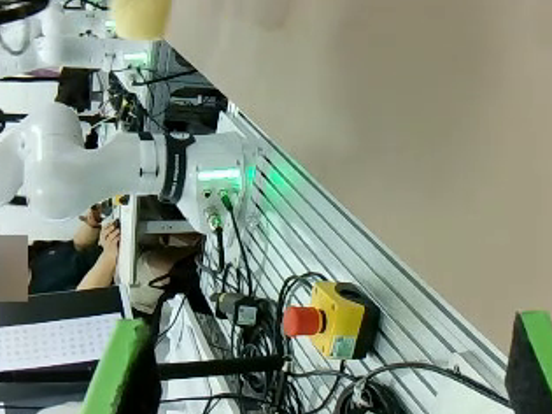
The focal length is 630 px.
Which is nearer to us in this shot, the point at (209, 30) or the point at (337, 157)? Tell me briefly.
The nearer one is the point at (337, 157).

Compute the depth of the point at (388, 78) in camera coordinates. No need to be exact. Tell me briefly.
Somewhere near 475 millimeters.

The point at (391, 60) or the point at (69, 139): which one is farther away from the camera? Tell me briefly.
The point at (69, 139).

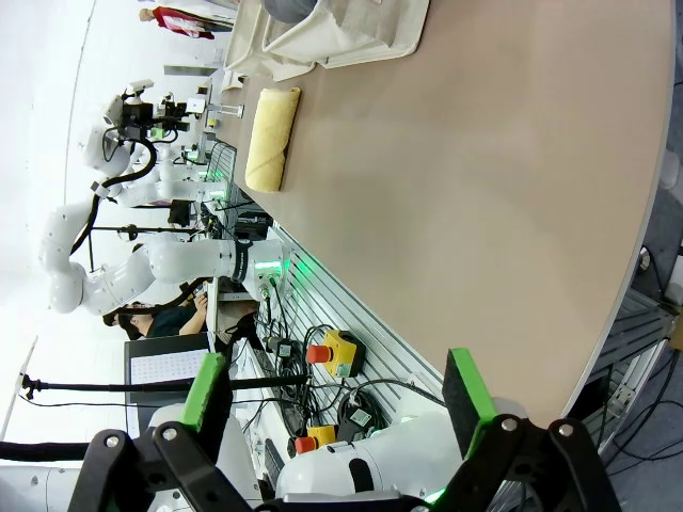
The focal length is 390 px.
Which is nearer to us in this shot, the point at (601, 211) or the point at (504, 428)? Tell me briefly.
The nearer one is the point at (504, 428).

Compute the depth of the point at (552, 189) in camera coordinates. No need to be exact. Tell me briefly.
Somewhere near 260 millimeters.

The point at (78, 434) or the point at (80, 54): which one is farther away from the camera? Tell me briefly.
The point at (80, 54).

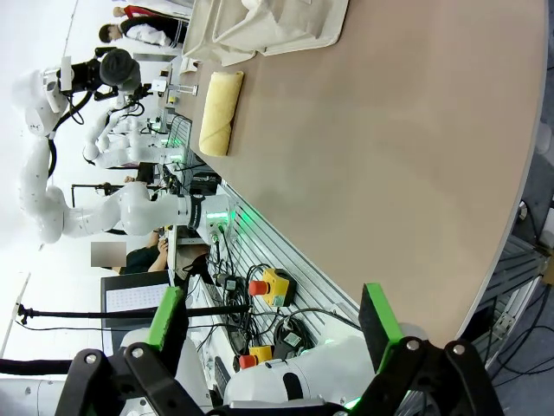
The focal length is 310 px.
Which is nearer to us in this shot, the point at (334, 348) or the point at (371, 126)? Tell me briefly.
The nearer one is the point at (371, 126).

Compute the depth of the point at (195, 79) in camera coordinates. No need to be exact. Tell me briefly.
Somewhere near 2042 millimeters.

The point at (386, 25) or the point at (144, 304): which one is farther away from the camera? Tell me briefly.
The point at (144, 304).

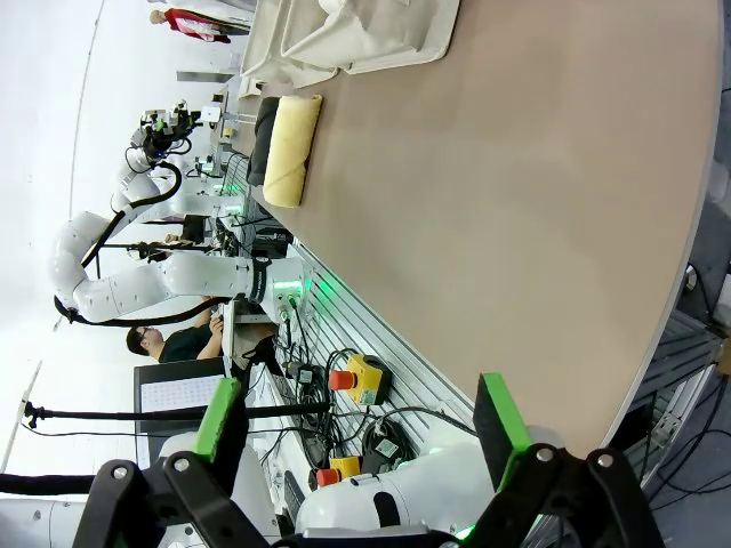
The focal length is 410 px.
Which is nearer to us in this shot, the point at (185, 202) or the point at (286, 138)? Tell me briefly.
The nearer one is the point at (286, 138).

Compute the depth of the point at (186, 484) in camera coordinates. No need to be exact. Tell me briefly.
Somewhere near 86 millimeters.

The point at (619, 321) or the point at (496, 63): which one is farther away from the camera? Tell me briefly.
The point at (496, 63).

